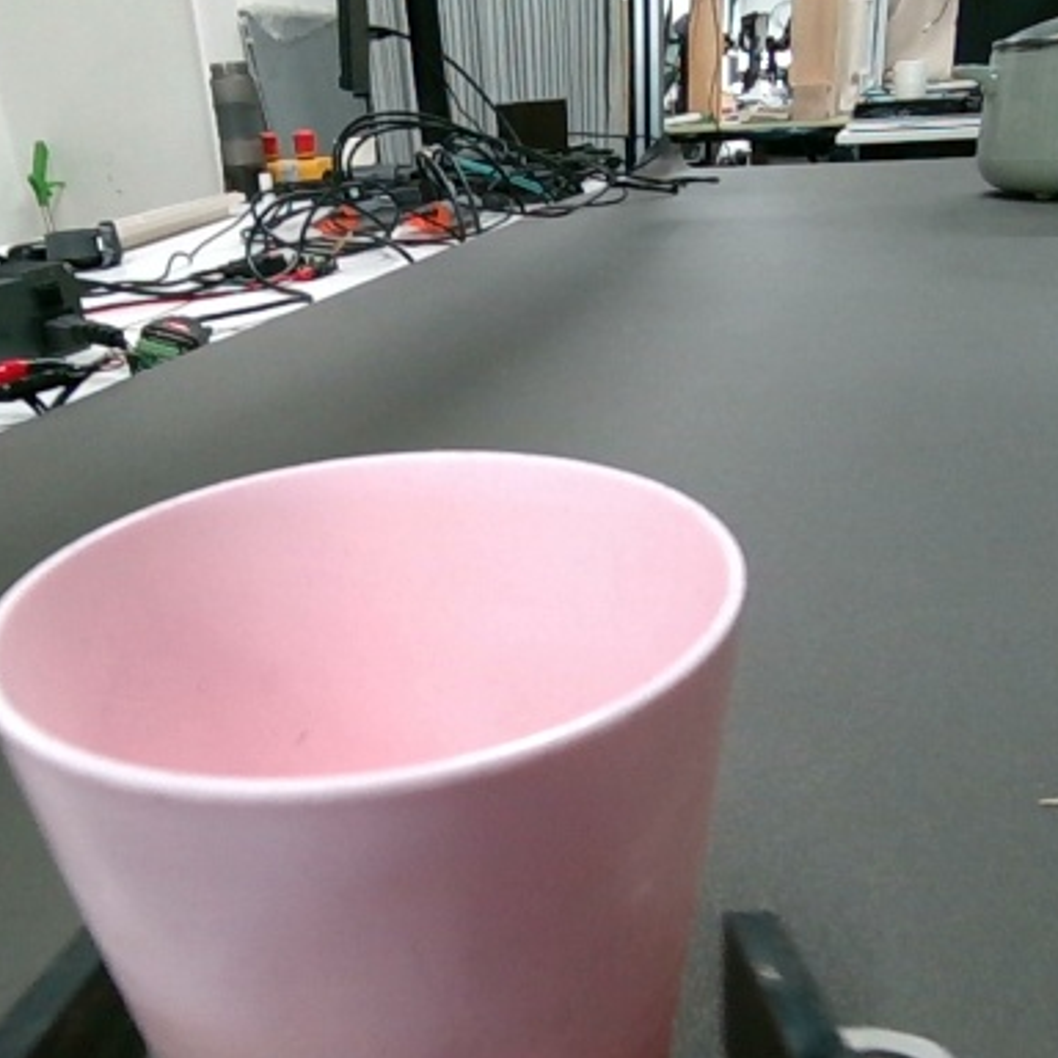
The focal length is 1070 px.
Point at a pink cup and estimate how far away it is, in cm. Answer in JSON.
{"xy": [362, 728], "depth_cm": 14.8}
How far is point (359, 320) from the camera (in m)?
0.677
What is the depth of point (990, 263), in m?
0.726
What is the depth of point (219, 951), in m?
0.088
